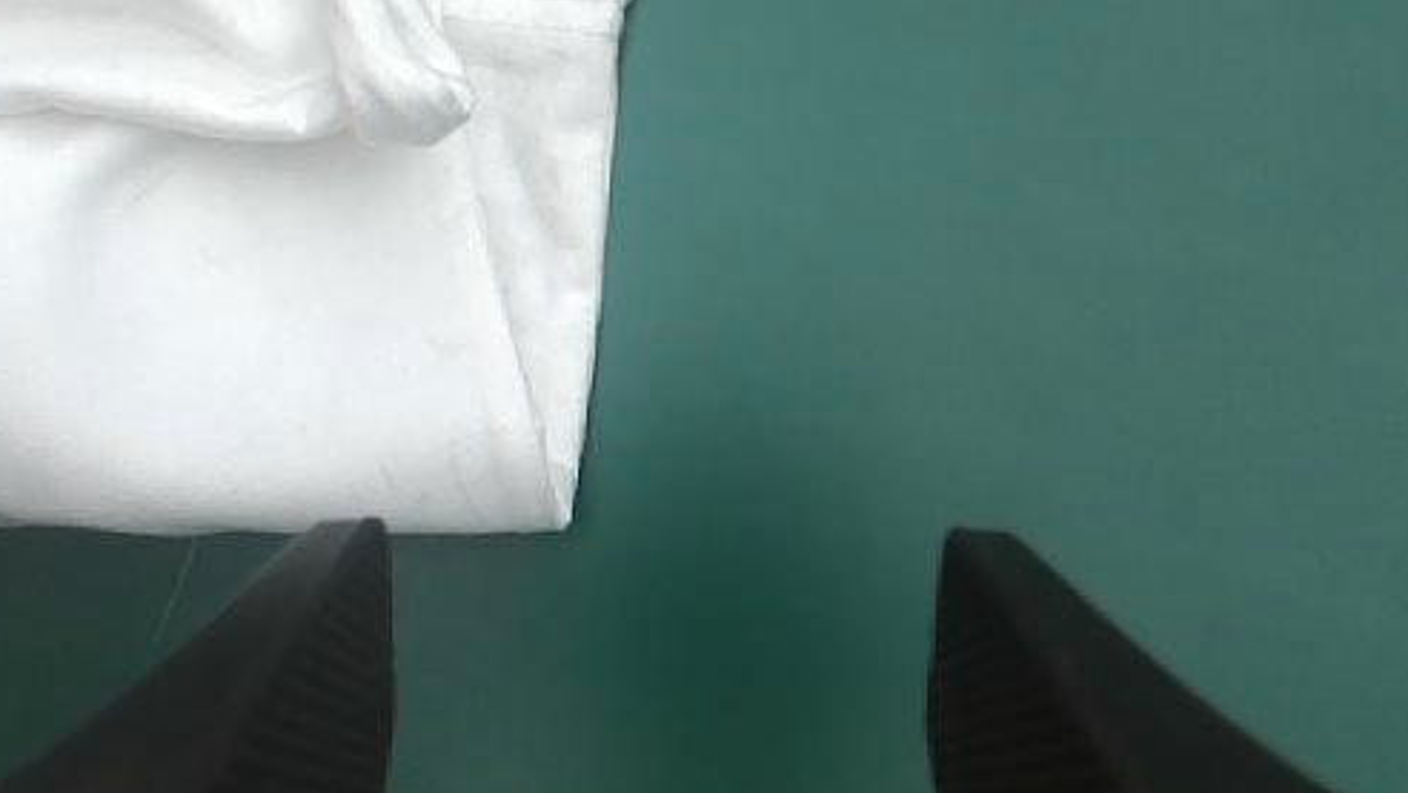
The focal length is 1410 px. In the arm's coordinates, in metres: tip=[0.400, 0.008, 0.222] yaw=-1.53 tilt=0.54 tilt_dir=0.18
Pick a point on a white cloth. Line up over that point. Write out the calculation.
White cloth: pixel (170, 184)
Where the gripper would land: (710, 562)
Gap right in the picture ≈ -0.105 m
Gap up in the picture ≈ 0.070 m
Picture right, in the arm's axes = (cos(yaw), sin(yaw)) = (cos(-1.53), sin(-1.53)) = (0.041, -0.999)
Picture up, in the arm's axes = (-sin(yaw), cos(yaw)) = (0.999, 0.041)
Move = gap right × picture right + gap up × picture up = -0.105 × (0.041, -0.999) + 0.070 × (0.999, 0.041) = (0.066, 0.108) m
New position = tip + move = (0.400, 0.008) + (0.066, 0.108) = (0.466, 0.116) m
Length of the move = √(0.066² + 0.108²) = 0.127 m
Lined up already (within 0.02 m)? 0.127 ≥ 0.02, so no
